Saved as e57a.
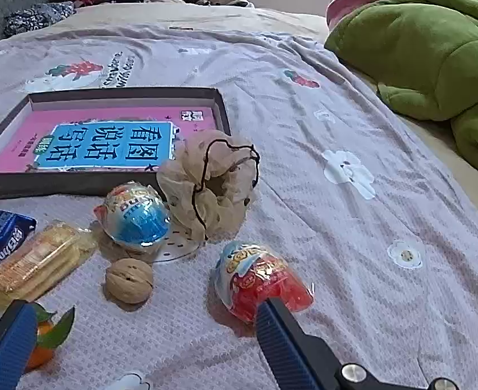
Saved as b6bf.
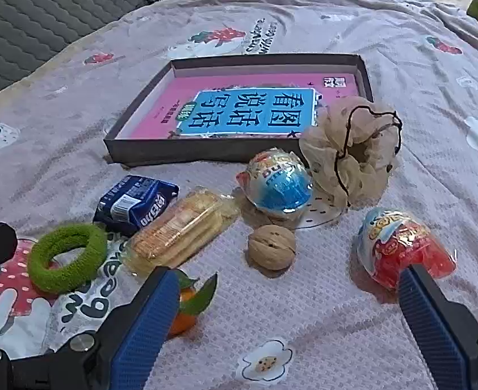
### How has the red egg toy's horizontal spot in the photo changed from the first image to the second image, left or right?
Right

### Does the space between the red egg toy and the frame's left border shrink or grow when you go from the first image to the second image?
Grow

